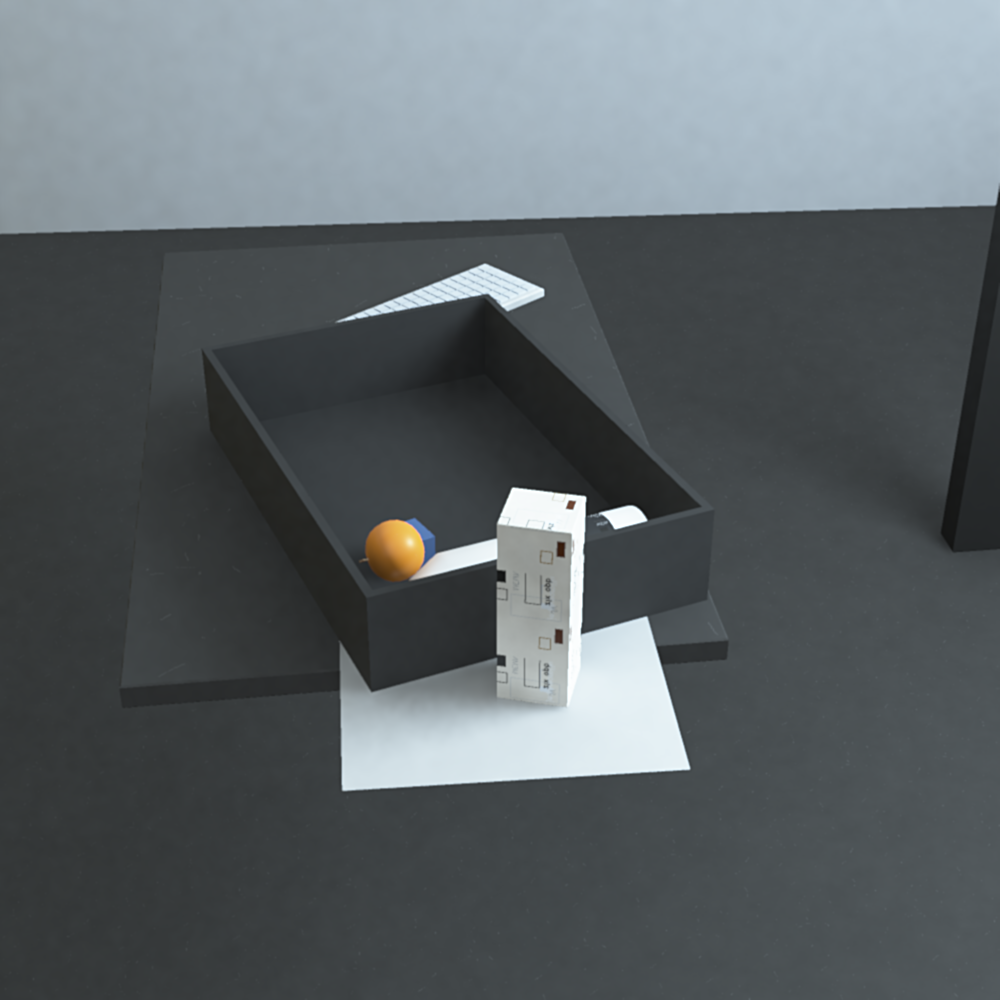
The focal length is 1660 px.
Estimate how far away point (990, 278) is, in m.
2.896
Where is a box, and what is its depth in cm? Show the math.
Pixel: (539, 596)
Edges: (535, 702), (542, 492)
Size in pixels = sqrt((542 - 535)^2 + (702 - 492)^2) = 210 px
Actual size: about 22.3 cm
Distance from the camera = focal length * actual size / size in pixels = 1660 * 22.3 / 210 = 176.3 cm
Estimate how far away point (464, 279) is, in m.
2.546
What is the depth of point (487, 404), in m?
2.236
